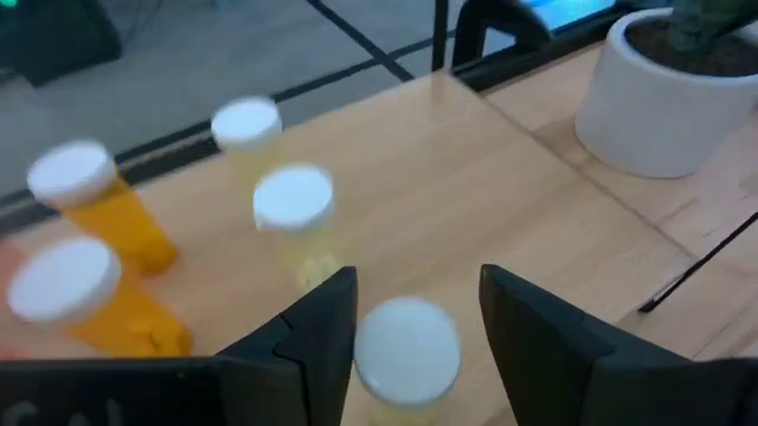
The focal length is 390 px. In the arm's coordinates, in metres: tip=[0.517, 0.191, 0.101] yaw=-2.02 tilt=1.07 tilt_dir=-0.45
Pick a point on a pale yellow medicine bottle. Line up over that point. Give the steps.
Pale yellow medicine bottle: pixel (293, 195)
Spot straight below the gripper: (408, 358)
Error right in the picture ≈ -0.038 m
Error up in the picture ≈ 0.029 m
Picture right, in the arm's axes = (cos(yaw), sin(yaw)) = (cos(-2.02), sin(-2.02)) = (-0.434, -0.901)
Picture up, in the arm's axes = (-sin(yaw), cos(yaw)) = (0.901, -0.434)
Move = error right × picture right + error up × picture up = -0.038 × (-0.434, -0.901) + 0.029 × (0.901, -0.434) = (0.043, 0.022) m
Target = tip + move = (0.517, 0.191) + (0.043, 0.022) = (0.560, 0.213) m
Length of the move = √(0.043² + 0.022²) = 0.048 m
Lined up before moving (within 0.02 m)? 0.048 ≥ 0.02, so no
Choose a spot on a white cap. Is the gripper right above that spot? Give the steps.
White cap: pixel (406, 335)
Spot straight below the gripper: (408, 358)
Error right in the picture ≈ -0.004 m
Error up in the picture ≈ -0.019 m (measured in the arm's xy plane; from this camera angle, the point appears above the landing spot)
Picture right, in the arm's axes = (cos(yaw), sin(yaw)) = (cos(-2.02), sin(-2.02)) = (-0.434, -0.901)
Picture up, in the arm's axes = (-sin(yaw), cos(yaw)) = (0.901, -0.434)
Move = error right × picture right + error up × picture up = -0.004 × (-0.434, -0.901) + (-0.019) × (0.901, -0.434) = (-0.015, 0.012) m
Target = tip + move = (0.517, 0.191) + (-0.015, 0.012) = (0.502, 0.203) m
Length of the move = √((-0.015)² + 0.012²) = 0.019 m
Lined up (within 0.02 m)? 0.019 < 0.02, so yes
